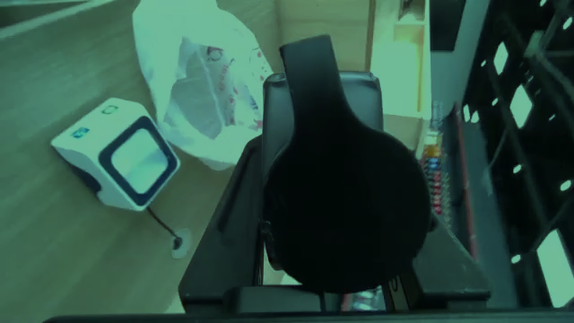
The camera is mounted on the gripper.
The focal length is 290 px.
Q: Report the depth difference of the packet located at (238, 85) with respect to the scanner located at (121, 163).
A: 190 millimeters
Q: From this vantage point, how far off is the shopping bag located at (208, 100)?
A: 582 millimeters
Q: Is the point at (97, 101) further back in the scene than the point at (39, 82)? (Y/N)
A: Y
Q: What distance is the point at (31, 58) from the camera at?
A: 285 millimeters
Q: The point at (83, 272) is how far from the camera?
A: 396 millimeters
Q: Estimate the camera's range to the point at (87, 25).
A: 330 millimeters
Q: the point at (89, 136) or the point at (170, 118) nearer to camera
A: the point at (89, 136)
